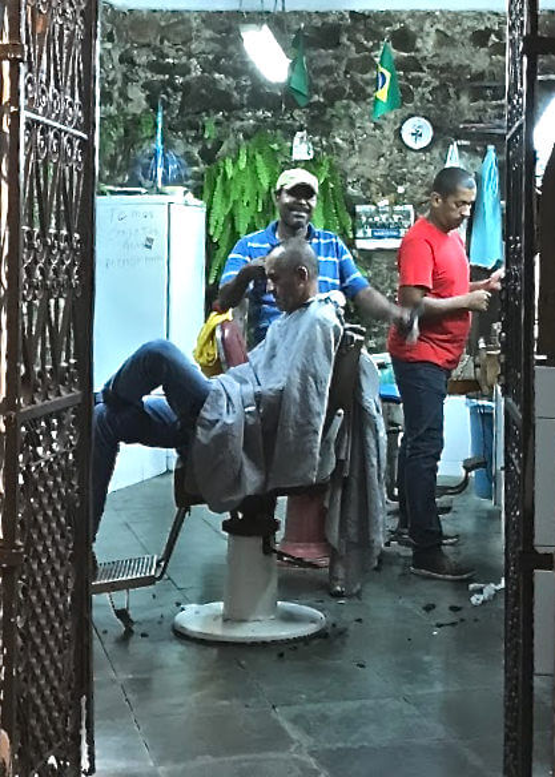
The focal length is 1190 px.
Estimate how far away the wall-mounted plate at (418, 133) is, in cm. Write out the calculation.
Edges: (416, 116), (416, 151)
Real span ≈ 23.8 cm
Span in the image = 151 - 116 = 35 px
Distance = focal length * real span / span in the image = 1190 * 23.8 / 35 = 809.2 cm
